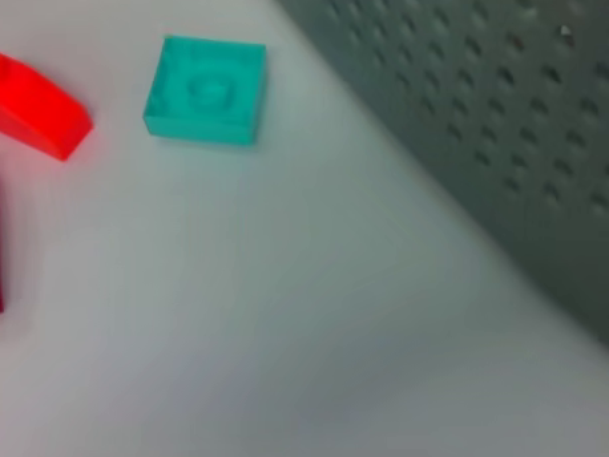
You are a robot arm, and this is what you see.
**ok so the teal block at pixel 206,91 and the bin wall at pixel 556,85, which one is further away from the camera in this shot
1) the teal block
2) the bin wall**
1)

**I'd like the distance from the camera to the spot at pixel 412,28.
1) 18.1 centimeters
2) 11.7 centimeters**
1)

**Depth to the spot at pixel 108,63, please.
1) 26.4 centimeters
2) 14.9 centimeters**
1)

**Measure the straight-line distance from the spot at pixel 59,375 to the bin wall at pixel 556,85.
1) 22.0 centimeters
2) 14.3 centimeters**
2)

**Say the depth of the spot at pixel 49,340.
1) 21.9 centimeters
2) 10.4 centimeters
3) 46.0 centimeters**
1)

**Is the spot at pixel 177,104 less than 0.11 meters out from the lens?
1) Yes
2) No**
2)

